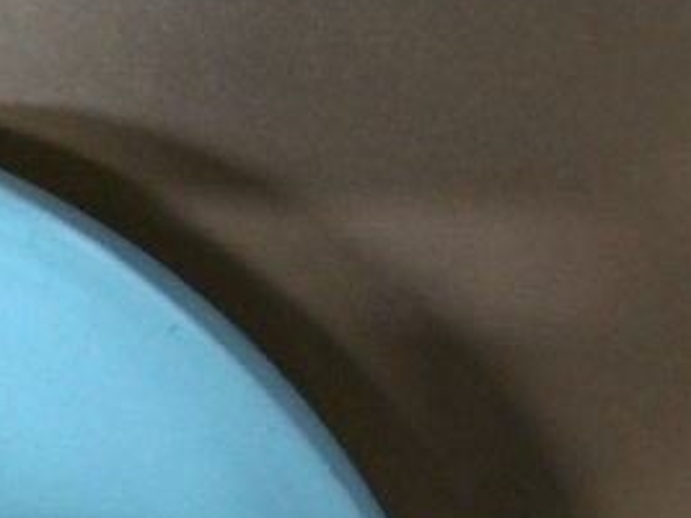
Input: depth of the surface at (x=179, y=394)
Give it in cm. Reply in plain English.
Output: The distance between the lens and the surface at (x=179, y=394) is 15.9 centimeters.
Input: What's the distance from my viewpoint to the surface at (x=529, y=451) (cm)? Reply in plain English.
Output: In camera coordinates, the surface at (x=529, y=451) has a depth of 14.6 centimeters.
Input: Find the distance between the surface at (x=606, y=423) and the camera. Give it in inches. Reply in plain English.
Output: From where the picture was taken, the surface at (x=606, y=423) is about 5.5 inches away.
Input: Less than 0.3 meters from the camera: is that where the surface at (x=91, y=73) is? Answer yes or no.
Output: yes
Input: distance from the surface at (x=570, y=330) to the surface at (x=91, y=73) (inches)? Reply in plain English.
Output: Measured in 3D, the distance from the surface at (x=570, y=330) to the surface at (x=91, y=73) is 3.1 inches.
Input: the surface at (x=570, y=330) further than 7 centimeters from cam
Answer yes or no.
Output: yes
